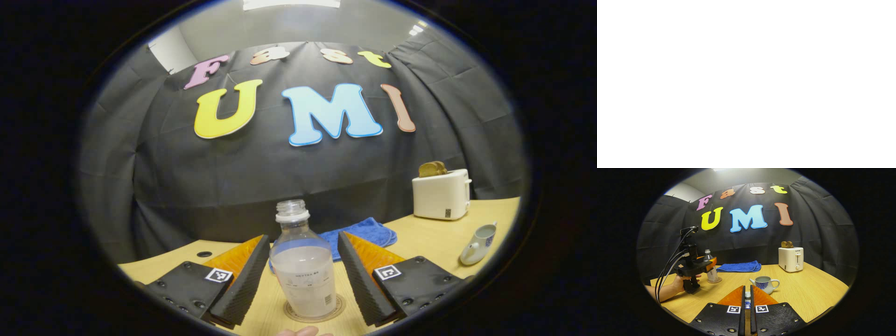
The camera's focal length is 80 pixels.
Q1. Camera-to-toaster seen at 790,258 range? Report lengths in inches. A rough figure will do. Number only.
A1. 15

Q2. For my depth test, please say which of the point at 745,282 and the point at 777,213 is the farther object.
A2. point at 777,213

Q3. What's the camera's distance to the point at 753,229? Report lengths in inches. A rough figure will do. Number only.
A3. 25

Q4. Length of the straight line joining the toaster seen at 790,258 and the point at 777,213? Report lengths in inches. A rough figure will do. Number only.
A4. 20

